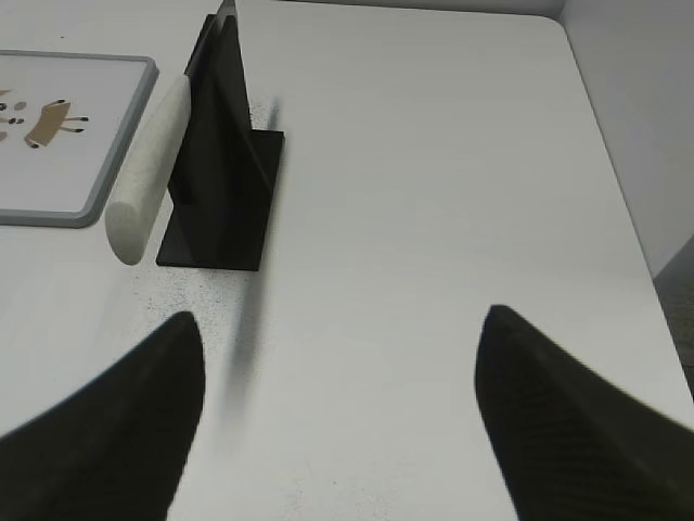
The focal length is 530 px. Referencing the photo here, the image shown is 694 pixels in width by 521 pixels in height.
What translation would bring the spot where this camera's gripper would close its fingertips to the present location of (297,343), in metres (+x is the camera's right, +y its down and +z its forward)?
(-0.035, 0.046, 0.249)

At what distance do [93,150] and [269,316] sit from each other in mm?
231

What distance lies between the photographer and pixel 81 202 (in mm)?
434

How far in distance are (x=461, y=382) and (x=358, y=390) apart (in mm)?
69

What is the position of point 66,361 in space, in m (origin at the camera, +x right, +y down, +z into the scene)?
(-0.188, 0.081, 0.357)

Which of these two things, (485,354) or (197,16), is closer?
(485,354)

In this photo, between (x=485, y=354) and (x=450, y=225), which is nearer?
(x=485, y=354)

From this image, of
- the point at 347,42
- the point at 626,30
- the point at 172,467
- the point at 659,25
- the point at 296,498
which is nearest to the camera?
the point at 172,467

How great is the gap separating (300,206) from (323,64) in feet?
0.66

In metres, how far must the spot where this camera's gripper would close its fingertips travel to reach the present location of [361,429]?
0.23

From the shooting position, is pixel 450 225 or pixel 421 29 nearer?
pixel 450 225

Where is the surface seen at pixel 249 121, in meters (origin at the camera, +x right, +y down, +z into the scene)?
(-0.090, -0.109, 0.484)

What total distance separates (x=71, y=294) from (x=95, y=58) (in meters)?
0.29

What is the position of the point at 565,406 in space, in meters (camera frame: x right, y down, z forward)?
(0.033, 0.025, 0.081)

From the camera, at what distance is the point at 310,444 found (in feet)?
1.08

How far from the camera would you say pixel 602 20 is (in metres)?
0.53

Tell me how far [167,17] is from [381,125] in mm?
295

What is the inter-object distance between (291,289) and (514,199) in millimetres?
207

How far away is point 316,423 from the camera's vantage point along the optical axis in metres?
0.34

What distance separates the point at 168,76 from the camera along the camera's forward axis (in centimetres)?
54.8

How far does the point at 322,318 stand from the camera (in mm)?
382

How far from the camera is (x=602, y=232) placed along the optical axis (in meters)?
0.44

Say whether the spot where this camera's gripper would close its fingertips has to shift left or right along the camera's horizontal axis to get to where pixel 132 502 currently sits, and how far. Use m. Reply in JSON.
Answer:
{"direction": "left", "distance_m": 0.032}

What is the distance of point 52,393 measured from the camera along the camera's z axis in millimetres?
344

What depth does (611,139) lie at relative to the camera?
19.38 inches

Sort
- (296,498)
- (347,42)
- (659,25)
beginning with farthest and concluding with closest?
(347,42), (659,25), (296,498)

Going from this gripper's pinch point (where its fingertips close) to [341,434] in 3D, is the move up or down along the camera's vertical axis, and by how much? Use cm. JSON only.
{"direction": "down", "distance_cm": 9.6}
